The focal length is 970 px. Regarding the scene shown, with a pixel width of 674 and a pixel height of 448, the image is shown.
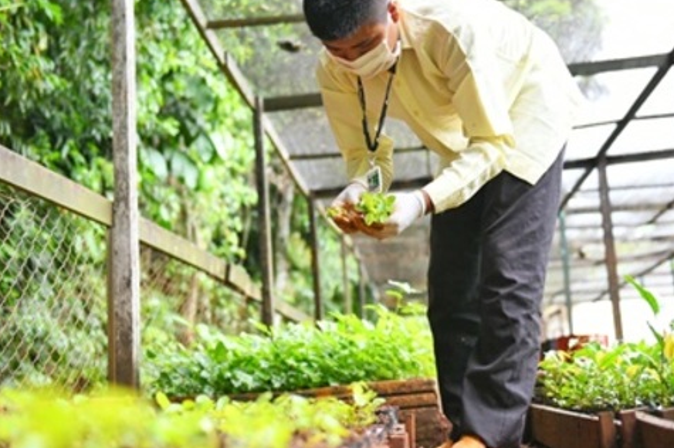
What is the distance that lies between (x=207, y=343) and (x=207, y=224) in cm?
359

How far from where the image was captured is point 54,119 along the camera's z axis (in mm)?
5046

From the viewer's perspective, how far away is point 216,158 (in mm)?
6851

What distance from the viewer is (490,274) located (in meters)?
2.70

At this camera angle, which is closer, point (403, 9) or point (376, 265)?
point (403, 9)

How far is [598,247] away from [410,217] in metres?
9.98

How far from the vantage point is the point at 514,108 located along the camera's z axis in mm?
2875

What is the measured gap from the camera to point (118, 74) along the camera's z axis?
3301 millimetres

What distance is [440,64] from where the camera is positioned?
2.75 meters

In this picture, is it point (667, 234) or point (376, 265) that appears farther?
point (376, 265)

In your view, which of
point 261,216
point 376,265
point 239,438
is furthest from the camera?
point 376,265

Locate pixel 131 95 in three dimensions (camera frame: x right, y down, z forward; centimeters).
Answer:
(-70, -44, 330)

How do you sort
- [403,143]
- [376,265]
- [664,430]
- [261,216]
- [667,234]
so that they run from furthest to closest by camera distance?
[376,265] → [667,234] → [403,143] → [261,216] → [664,430]

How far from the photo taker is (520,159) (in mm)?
2761

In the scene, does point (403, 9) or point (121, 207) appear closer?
point (403, 9)

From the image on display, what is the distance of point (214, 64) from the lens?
6.89 meters

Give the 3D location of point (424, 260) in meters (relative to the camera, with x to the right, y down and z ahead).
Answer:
(1.15, 0.47, 12.62)

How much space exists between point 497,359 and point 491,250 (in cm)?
31

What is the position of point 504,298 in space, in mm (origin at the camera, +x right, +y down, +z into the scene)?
(460, 205, 2661)

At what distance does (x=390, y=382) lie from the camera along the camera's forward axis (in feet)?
10.5

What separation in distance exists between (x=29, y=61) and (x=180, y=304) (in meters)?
1.78

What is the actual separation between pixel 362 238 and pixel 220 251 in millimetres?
4440

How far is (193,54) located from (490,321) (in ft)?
14.6
